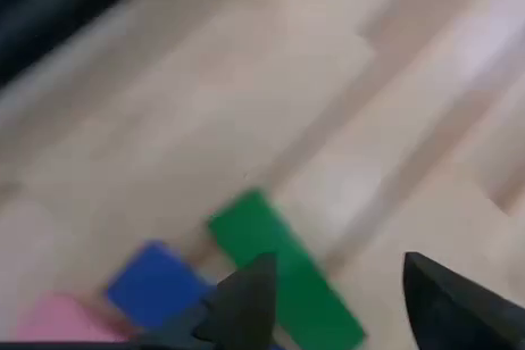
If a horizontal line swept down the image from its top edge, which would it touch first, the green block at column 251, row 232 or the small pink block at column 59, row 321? The green block
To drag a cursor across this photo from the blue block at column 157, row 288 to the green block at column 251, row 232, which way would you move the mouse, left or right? Right
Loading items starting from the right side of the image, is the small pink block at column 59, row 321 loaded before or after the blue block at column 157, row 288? After
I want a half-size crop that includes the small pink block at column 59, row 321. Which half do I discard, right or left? Right
